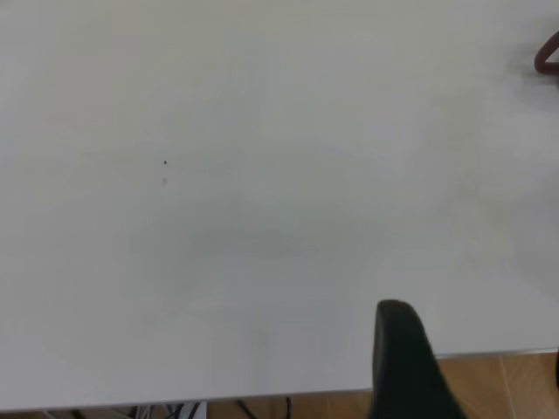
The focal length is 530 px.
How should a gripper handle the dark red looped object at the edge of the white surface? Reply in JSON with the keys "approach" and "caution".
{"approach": "move the camera to see the whole object before choosing a grasp", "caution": "only part of it is in view, so close gently and avoid pressing into the surface"}
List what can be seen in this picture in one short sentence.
There is a mostly bare white surface, part of a dark red looped object, a black gripper finger, some cables and a brown area below the surface's edge.
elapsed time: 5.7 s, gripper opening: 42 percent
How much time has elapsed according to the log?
5.7 seconds
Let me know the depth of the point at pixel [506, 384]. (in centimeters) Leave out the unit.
163.3
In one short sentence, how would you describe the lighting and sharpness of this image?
The lighting is soft and somewhat dim, and the picture looks a little blurry.
